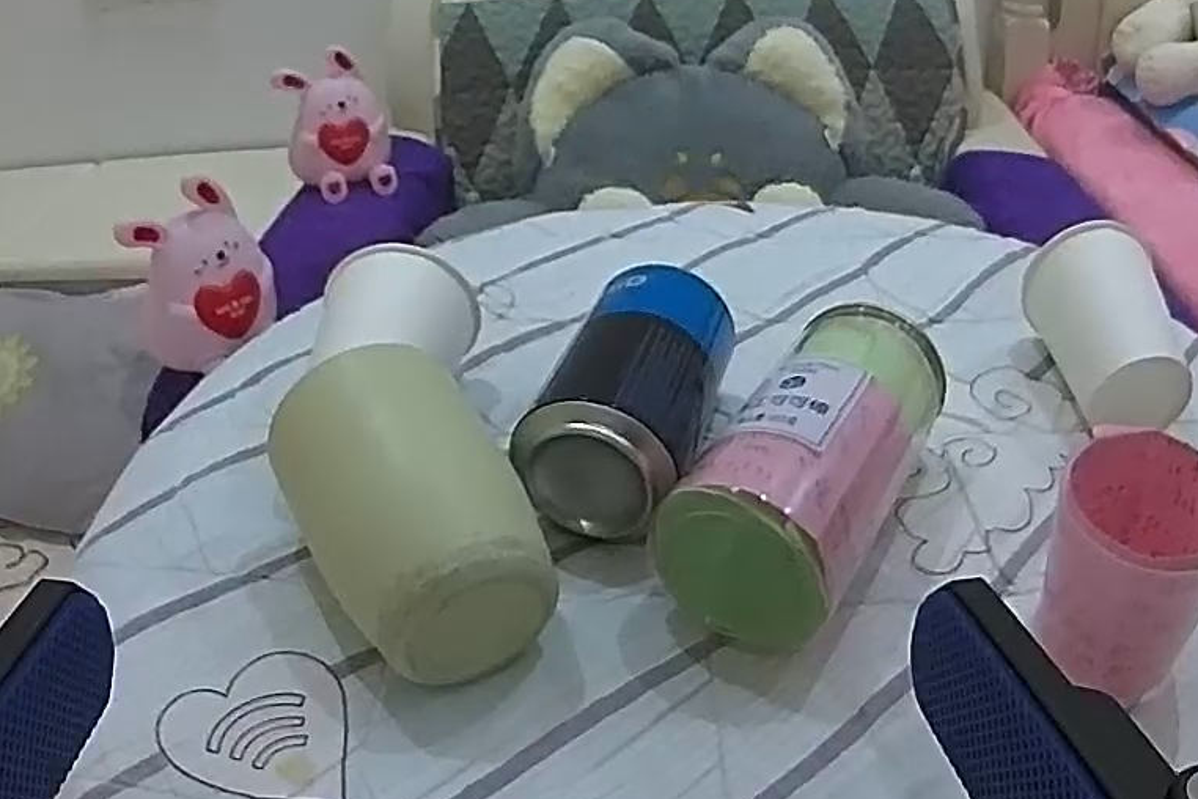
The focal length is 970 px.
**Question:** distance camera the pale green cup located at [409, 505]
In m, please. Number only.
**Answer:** 0.288

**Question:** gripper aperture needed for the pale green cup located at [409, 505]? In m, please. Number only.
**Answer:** 0.070

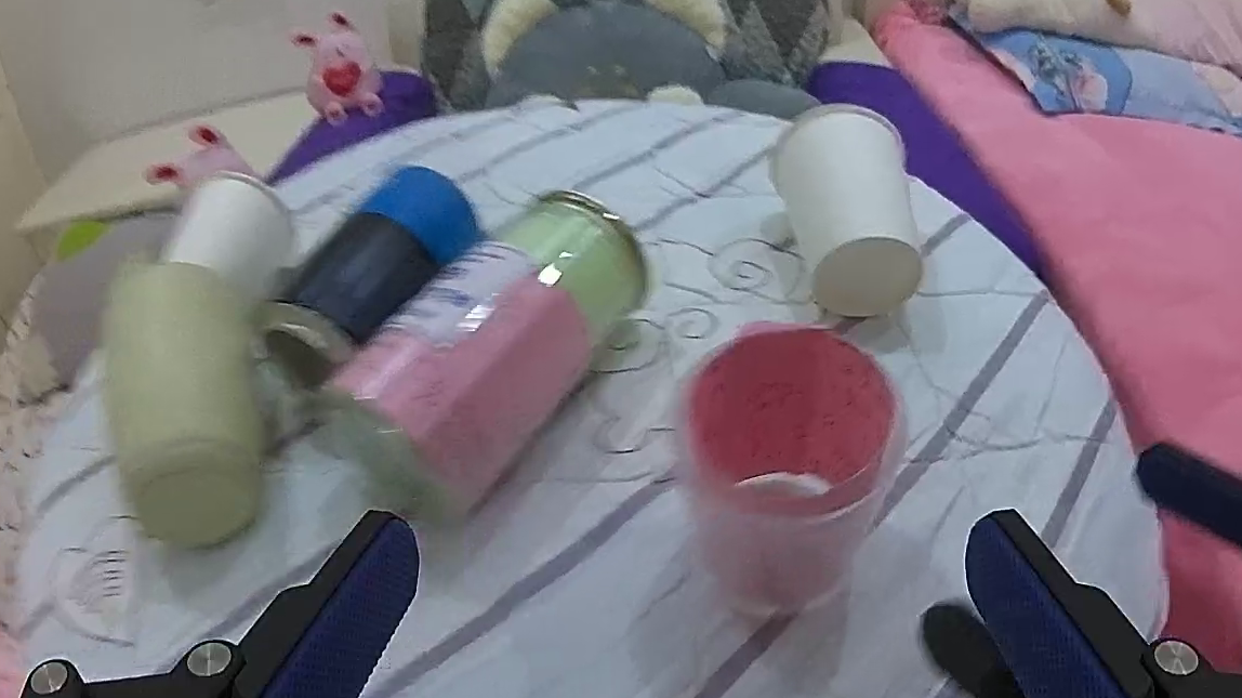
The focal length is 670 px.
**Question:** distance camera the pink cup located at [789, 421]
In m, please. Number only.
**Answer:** 0.216

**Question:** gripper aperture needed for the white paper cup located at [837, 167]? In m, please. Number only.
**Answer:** 0.055

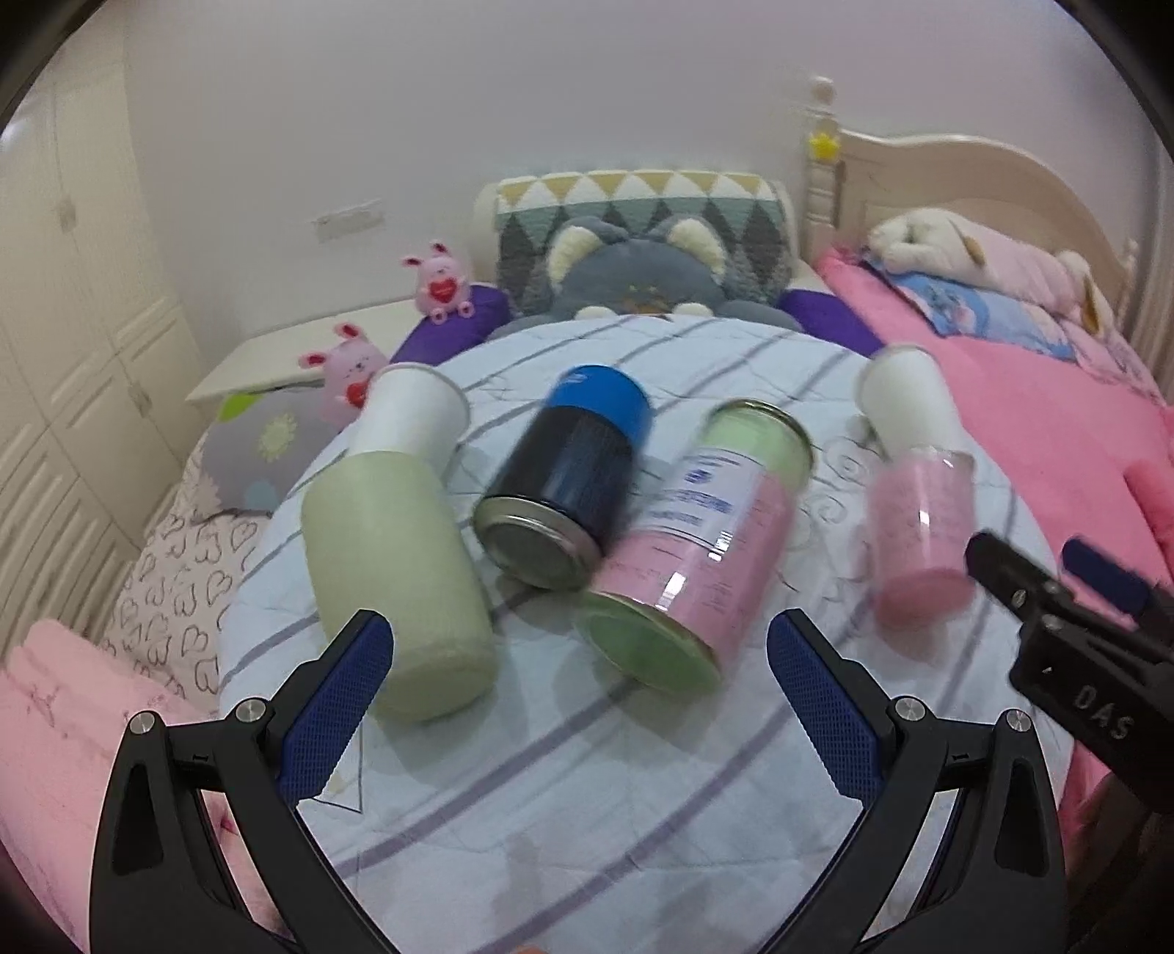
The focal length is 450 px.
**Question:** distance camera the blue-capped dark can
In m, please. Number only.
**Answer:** 0.178

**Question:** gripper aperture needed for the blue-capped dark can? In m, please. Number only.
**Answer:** 0.056

